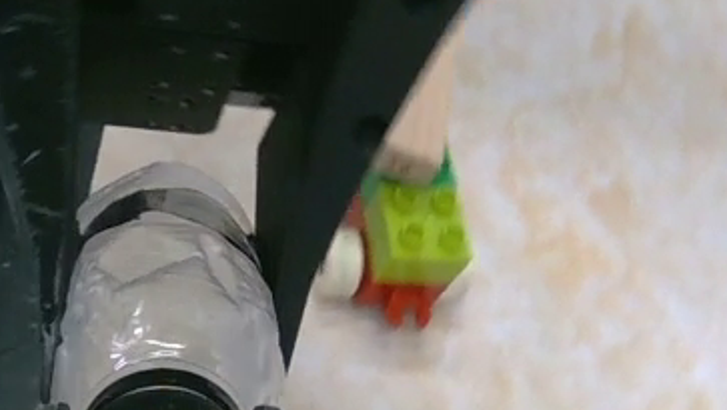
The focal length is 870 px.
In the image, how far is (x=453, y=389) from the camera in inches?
13.92

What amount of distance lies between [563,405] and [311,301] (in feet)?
0.367

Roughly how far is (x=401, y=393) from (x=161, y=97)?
0.572 feet

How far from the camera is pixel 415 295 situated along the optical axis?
34.3cm

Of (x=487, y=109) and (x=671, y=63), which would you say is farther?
(x=671, y=63)

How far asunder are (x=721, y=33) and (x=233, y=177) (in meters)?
0.322

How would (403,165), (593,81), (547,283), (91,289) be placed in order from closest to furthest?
1. (91,289)
2. (403,165)
3. (547,283)
4. (593,81)

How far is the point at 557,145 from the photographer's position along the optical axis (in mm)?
455

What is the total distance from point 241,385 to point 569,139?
331mm

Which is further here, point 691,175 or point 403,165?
point 691,175

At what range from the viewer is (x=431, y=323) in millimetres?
369

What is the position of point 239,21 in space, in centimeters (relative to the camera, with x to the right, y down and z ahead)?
(-2.7, -4.0, 19.2)

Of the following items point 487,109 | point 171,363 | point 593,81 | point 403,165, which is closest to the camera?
point 171,363

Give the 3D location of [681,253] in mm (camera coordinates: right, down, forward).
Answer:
(146, 24, 441)

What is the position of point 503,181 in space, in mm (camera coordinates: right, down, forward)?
(63, -10, 429)

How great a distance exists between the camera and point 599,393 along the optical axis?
0.378 metres

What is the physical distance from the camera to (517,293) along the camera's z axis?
1.290ft

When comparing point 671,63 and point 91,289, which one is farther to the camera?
point 671,63

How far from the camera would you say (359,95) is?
7.17 inches

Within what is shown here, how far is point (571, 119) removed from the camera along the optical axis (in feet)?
1.539

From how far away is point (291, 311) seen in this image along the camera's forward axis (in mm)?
204

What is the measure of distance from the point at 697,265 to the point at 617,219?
0.042m

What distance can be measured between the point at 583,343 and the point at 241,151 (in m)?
0.169
